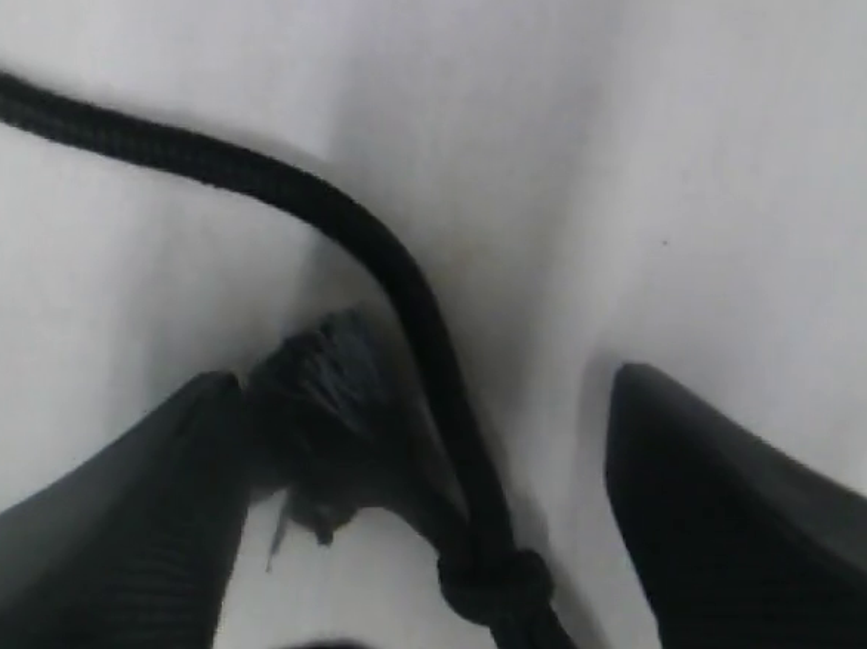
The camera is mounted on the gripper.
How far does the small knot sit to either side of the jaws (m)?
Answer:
Right: 0.013 meters.
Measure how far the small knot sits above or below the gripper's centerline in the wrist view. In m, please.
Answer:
Down: 0.028 meters.
